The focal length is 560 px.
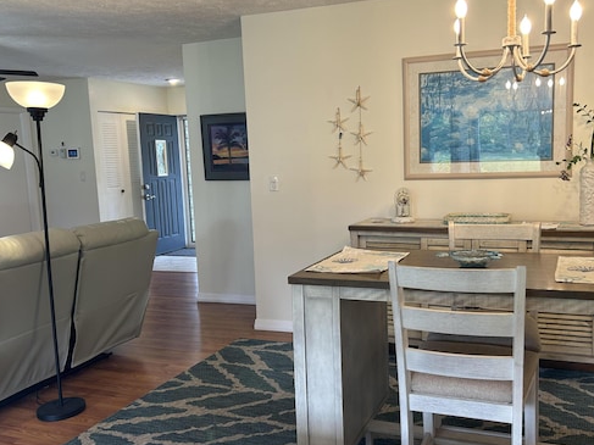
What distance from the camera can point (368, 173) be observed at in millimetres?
4022

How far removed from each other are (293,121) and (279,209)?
68 centimetres

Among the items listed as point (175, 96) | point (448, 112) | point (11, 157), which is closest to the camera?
point (11, 157)

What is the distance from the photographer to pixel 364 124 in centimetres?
400

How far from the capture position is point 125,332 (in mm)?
3975

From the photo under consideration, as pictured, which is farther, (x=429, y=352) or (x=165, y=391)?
(x=165, y=391)

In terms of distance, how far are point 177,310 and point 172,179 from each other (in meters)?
3.42

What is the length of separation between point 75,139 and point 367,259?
5834 mm

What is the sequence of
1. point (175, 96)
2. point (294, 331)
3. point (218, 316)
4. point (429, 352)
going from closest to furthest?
point (429, 352) < point (294, 331) < point (218, 316) < point (175, 96)

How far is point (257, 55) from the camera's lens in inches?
168

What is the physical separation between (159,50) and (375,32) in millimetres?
2473

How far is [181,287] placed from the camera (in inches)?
241

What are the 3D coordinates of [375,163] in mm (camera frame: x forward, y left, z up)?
(3996, -561, 420)

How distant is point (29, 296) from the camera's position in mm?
3128

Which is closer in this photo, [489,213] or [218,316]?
[489,213]

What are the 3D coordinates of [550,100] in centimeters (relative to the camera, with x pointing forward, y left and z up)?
(345, -160, 77)

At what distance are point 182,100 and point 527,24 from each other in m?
6.80

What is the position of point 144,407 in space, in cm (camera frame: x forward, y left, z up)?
(319, 84, -103)

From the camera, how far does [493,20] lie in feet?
11.6

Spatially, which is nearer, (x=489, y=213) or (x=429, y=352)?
(x=429, y=352)

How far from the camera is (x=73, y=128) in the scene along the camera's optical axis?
725 cm

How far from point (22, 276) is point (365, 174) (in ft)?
7.41

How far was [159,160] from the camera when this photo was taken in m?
7.99
